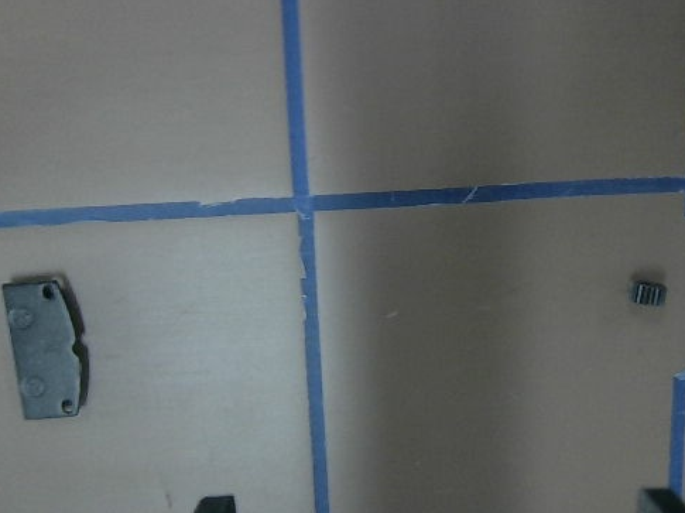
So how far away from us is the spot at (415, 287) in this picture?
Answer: 414 mm.
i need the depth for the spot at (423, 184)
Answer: 402 mm.
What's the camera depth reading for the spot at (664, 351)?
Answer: 415 mm.
